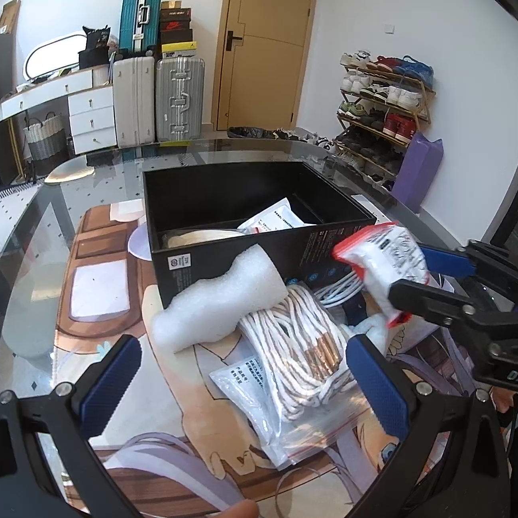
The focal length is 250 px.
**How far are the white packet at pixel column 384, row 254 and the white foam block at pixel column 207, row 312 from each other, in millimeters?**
They're about 115 millimeters apart.

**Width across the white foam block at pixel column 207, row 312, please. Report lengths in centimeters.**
Roughly 4.0 centimeters.

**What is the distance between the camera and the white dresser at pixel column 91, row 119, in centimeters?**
Around 127.4 centimeters.

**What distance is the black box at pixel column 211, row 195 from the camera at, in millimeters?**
242 millimeters.

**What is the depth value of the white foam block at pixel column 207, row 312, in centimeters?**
The white foam block at pixel column 207, row 312 sits about 14.7 centimeters away.

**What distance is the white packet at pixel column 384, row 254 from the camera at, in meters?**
It's about 0.133 meters away.

